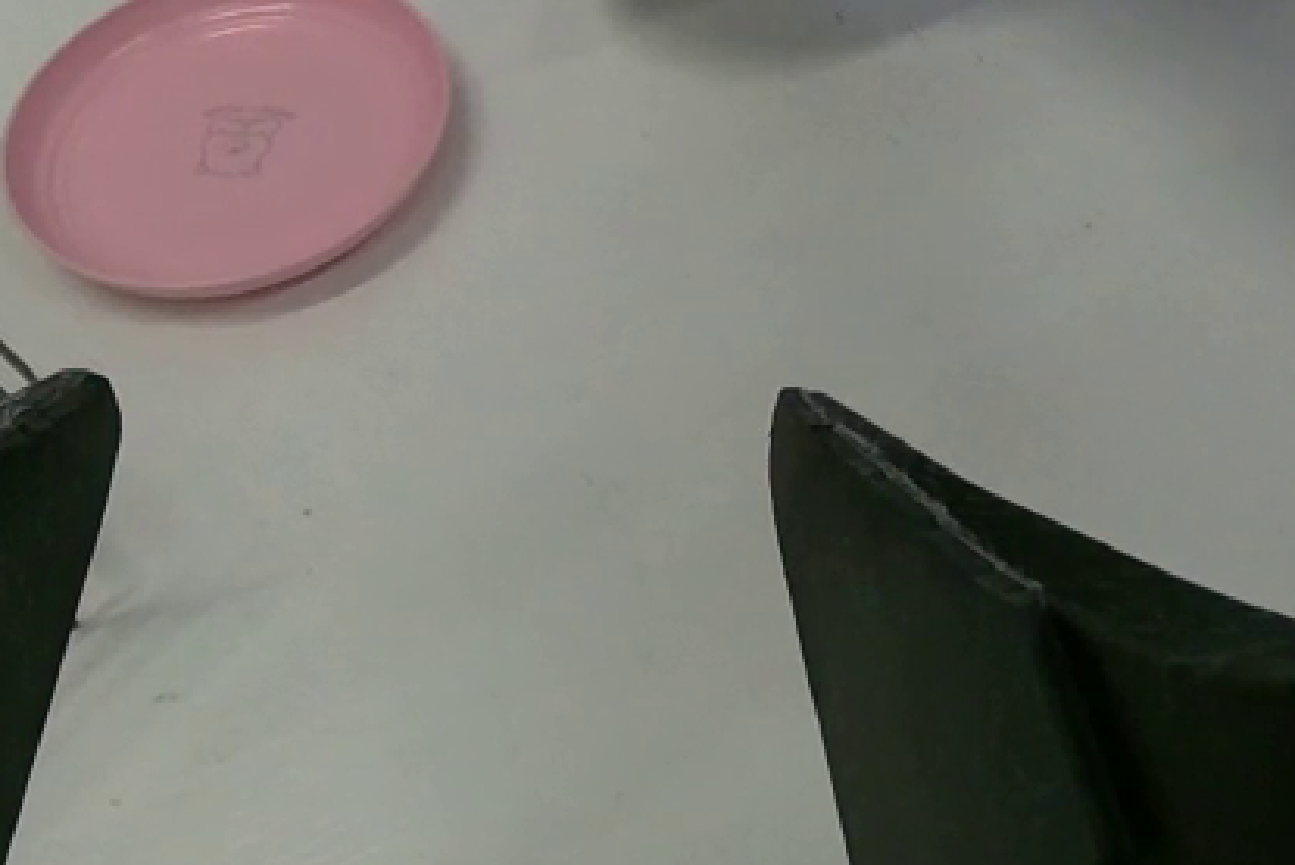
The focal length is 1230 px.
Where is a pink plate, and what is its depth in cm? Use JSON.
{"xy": [229, 129], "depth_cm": 55.6}
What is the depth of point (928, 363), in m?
0.448
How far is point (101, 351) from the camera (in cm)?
49.0
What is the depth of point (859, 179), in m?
0.507
